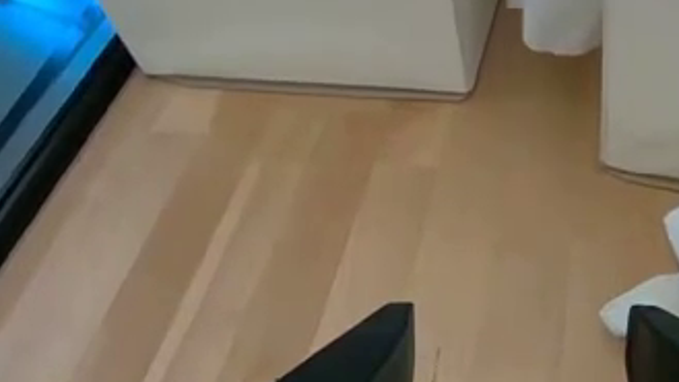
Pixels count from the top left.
Operator: Give me the range from the camera to the spot at pixel (397, 370). Round it. Don't use digits.
Robot: Nine centimetres
Operator: Say the depth of the spot at pixel (3, 19). Round it. Don't use digits.
Robot: Two hundred fifty-seven centimetres
Operator: Camera-wise, the spot at pixel (79, 17) or the spot at pixel (1, 174), which is closer?
Robot: The spot at pixel (1, 174)
Operator: Distance of the spot at pixel (494, 69) from the lens? Round it. Don't use digits.
Robot: Fifty-one centimetres
Operator: When you look at this photo, can you tell me which of the two, the spot at pixel (628, 19) or the spot at pixel (556, 21), is positioned farther away from the camera that took it?
Robot: The spot at pixel (556, 21)
Operator: Can you measure the spot at pixel (1, 174) to the spot at pixel (556, 21)? Round it. Don't use digits.
Robot: Forty-one centimetres
Operator: How far do you reckon the spot at pixel (397, 370) is from the spot at pixel (628, 19)? Round it. Don't use digits.
Robot: Twenty-nine centimetres
